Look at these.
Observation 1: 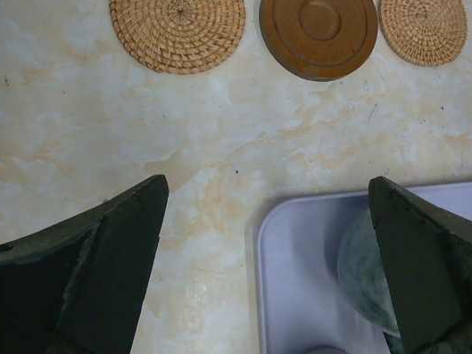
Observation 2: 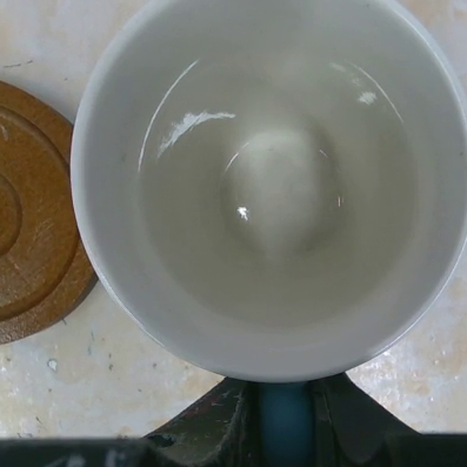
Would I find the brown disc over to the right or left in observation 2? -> left
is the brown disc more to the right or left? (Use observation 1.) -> right
